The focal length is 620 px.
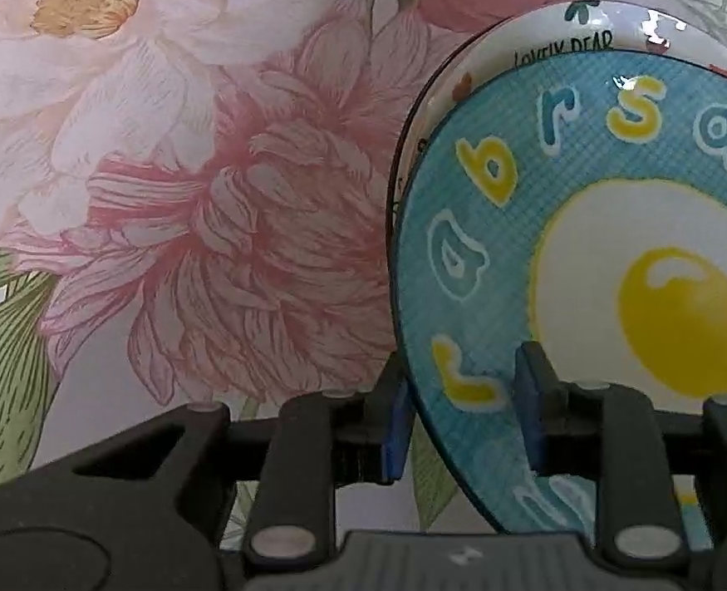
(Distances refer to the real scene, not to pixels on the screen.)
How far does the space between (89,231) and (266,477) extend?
0.494 ft

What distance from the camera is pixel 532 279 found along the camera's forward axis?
0.182 m

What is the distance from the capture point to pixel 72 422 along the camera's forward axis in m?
0.184

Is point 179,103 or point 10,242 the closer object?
point 10,242

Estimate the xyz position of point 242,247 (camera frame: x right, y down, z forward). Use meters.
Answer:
(-0.041, -0.016, 0.206)

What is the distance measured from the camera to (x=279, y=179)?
21.3 cm

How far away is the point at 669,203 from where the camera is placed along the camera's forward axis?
0.653 ft

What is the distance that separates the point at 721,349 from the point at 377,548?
0.542ft

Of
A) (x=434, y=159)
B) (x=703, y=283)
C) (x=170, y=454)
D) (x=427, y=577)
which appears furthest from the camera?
(x=703, y=283)

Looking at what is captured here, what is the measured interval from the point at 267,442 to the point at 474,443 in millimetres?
63

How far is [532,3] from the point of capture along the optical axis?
0.822ft

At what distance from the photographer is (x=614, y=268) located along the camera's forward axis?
0.189m

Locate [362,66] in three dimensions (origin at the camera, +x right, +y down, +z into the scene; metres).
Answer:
(-0.002, -0.087, 0.228)

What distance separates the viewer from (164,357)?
19.4cm

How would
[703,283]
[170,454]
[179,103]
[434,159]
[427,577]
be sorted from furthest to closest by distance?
[179,103] > [703,283] > [434,159] > [170,454] > [427,577]

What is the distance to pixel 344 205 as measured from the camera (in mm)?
215

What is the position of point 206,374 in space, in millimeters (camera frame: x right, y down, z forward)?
(-51, 26, 195)

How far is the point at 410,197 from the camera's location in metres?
0.161

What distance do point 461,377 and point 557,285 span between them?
51 millimetres

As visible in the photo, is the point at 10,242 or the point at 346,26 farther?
the point at 346,26

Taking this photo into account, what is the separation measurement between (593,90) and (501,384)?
0.110 metres

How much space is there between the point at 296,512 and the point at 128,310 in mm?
143
